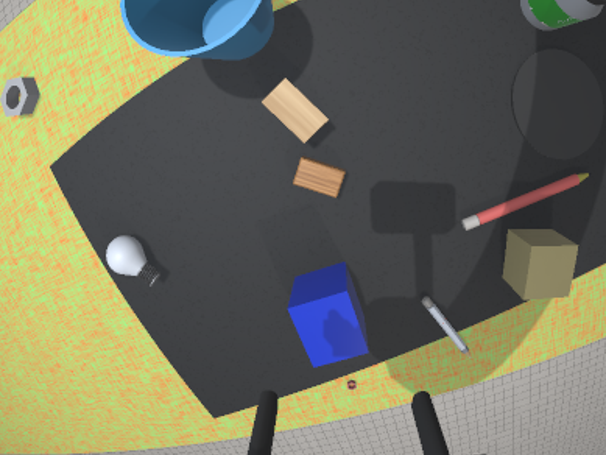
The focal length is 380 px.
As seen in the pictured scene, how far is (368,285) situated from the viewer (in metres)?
0.339

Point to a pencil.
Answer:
[446,324]

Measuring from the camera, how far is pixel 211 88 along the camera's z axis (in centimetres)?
30.1

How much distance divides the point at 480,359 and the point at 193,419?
1.129 feet

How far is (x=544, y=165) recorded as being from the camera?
292mm

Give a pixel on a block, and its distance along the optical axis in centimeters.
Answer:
(327, 315), 28.2 centimeters

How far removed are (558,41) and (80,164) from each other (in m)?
0.457

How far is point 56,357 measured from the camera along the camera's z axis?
0.403 metres

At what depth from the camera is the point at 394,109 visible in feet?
0.966

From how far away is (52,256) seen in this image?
1.184 feet

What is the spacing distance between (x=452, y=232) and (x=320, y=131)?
0.144 m

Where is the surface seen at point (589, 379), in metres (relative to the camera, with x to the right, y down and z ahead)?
(1.244, 0.618, 1.212)

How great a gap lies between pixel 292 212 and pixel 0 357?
1.620 feet

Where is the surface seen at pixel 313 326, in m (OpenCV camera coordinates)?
(0.008, 0.076, 0.286)

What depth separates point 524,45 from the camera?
0.872ft

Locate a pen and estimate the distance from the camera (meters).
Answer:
(522, 201), 0.294 meters

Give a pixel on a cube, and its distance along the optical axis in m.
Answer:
[539,264], 0.268 m

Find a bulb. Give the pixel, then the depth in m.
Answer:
[130,259], 0.316 m

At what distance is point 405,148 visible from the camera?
0.302m
